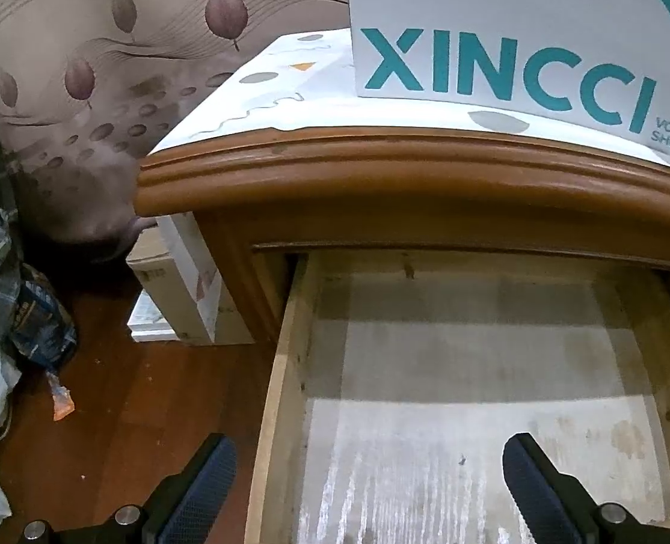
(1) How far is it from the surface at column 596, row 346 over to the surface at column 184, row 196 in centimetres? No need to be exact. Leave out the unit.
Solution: 37
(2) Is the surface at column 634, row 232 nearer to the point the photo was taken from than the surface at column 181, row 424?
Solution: Yes
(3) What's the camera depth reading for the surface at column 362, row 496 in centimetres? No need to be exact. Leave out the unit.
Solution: 24
